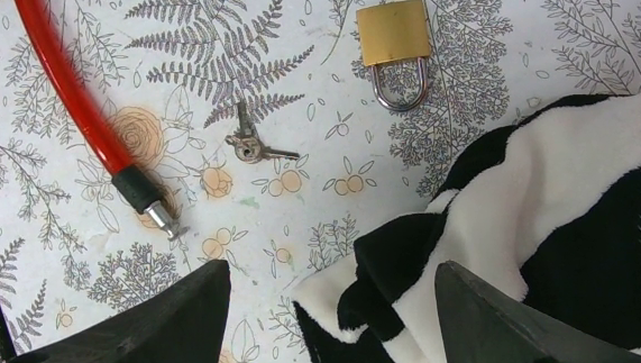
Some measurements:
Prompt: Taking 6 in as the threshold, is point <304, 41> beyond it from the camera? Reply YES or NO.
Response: YES

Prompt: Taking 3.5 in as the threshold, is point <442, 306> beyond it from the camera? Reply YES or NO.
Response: YES

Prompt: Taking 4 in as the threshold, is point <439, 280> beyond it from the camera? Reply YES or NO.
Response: YES

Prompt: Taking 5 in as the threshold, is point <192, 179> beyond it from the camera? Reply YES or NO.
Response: YES

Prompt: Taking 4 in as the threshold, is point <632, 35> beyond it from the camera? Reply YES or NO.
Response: YES

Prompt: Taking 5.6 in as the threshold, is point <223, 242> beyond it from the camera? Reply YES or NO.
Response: YES

